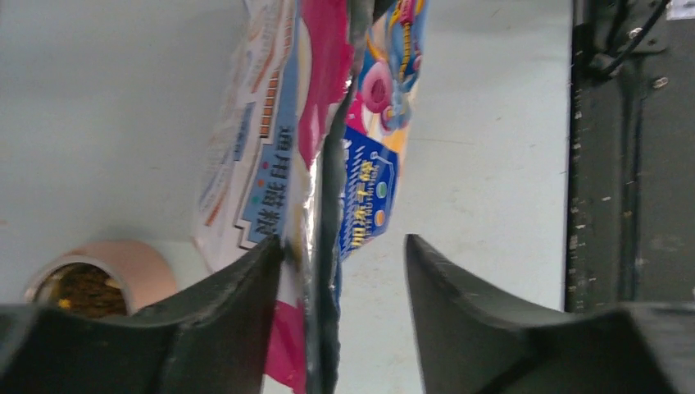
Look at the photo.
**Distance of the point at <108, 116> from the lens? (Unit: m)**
Around 0.432 metres

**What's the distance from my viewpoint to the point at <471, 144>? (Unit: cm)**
Around 38.0 centimetres

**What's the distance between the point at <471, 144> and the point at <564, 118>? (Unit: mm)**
Around 100 millimetres

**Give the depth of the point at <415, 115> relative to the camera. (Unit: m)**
Around 0.388 metres

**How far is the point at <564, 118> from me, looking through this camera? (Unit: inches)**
Around 14.6 inches

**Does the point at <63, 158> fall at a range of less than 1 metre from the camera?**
Yes

